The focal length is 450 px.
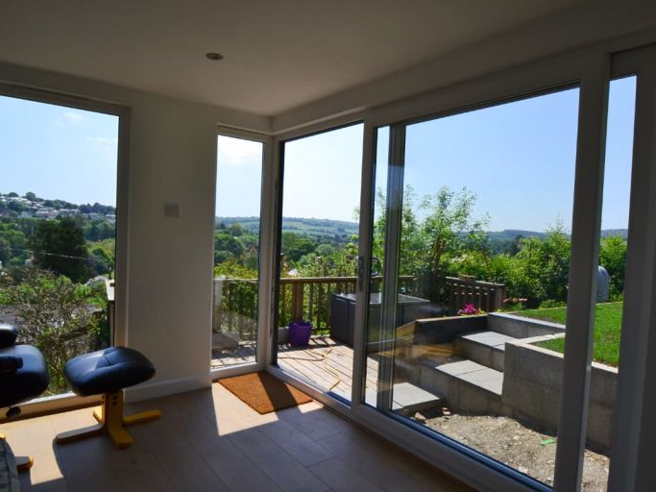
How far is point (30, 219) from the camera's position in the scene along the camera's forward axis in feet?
10.4

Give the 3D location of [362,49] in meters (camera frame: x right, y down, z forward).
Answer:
(0.19, -1.05, 2.39)

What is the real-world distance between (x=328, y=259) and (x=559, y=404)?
2935mm

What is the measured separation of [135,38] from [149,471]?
2.32m

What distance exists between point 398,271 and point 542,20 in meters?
1.58

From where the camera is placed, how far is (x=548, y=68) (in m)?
2.04

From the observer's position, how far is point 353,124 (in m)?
3.32

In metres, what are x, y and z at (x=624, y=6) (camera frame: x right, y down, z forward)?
(1.15, -0.93, 1.71)

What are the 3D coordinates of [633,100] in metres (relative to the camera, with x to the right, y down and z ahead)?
(1.25, -0.59, 1.79)

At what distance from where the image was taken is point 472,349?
2.45 m

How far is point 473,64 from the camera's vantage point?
231cm

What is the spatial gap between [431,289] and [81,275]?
2.51 metres

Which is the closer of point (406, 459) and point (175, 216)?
point (406, 459)

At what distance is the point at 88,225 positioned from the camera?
11.0ft

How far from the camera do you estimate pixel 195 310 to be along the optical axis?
375 cm

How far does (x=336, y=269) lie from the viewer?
4867 mm

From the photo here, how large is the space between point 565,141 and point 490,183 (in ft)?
1.38

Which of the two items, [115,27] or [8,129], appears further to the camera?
[8,129]

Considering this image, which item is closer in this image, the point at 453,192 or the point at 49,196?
the point at 453,192

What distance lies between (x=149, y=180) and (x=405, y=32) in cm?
223

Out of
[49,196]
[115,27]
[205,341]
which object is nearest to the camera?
[115,27]

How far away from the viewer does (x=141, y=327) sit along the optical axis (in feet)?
11.5

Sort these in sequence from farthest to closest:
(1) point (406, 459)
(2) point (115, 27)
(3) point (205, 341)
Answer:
(3) point (205, 341) → (1) point (406, 459) → (2) point (115, 27)
